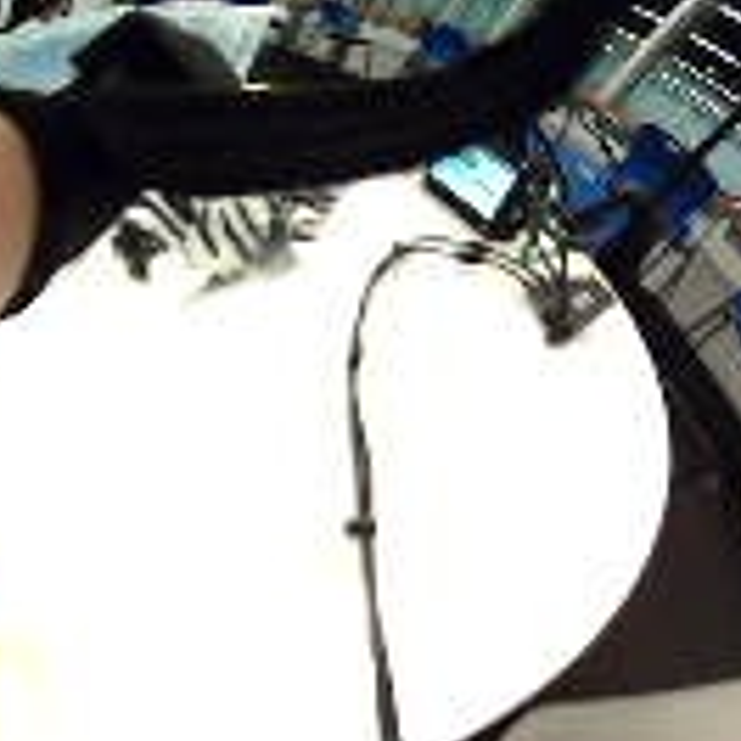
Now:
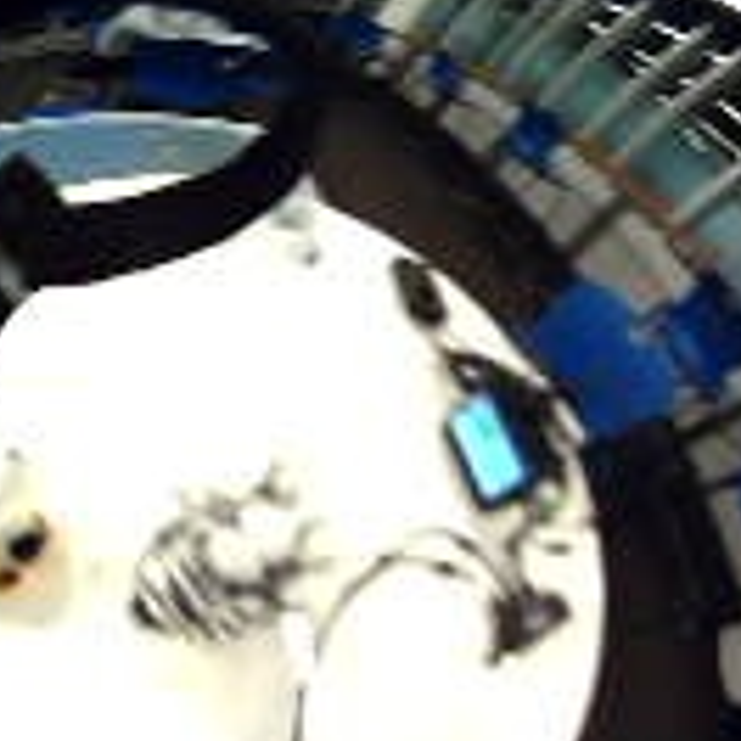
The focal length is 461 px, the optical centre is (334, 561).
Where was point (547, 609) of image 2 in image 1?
[591, 292]
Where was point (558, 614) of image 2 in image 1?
[604, 299]
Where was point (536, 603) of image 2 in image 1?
[577, 288]
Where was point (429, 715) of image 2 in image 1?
[502, 368]
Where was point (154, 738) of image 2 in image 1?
[156, 385]
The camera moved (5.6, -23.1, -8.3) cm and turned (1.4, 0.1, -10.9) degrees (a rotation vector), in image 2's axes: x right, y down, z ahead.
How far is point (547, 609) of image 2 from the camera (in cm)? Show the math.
Same point in image 1: (591, 292)
Lens distortion: too large to triangulate
Estimated depth ≈ 40.4 cm
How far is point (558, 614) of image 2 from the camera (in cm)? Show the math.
Same point in image 1: (604, 299)
Lens distortion: too large to triangulate
Estimated depth ≈ 40.6 cm
